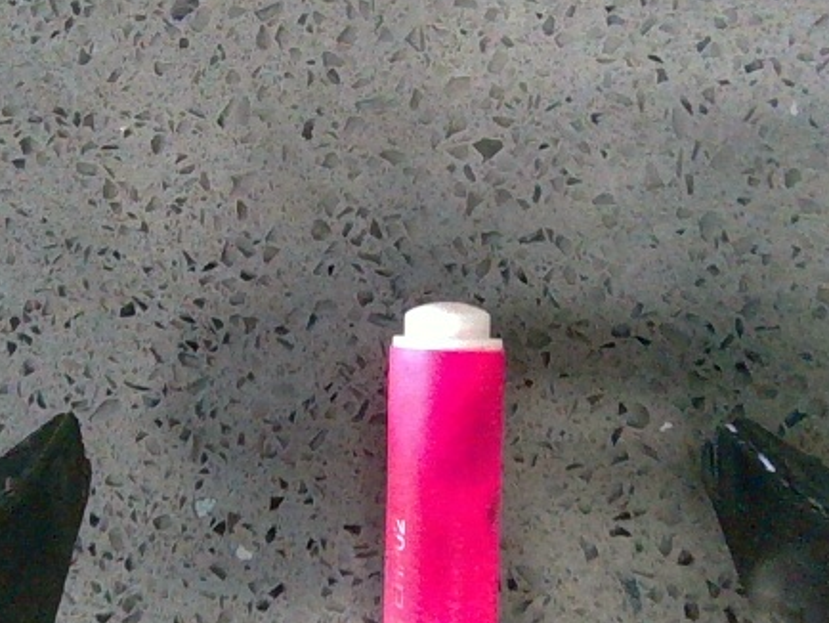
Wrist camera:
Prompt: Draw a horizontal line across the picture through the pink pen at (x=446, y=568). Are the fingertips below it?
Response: no

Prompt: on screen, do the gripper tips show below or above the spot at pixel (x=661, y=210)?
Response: below

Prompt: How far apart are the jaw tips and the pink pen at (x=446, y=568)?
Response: 18 millimetres

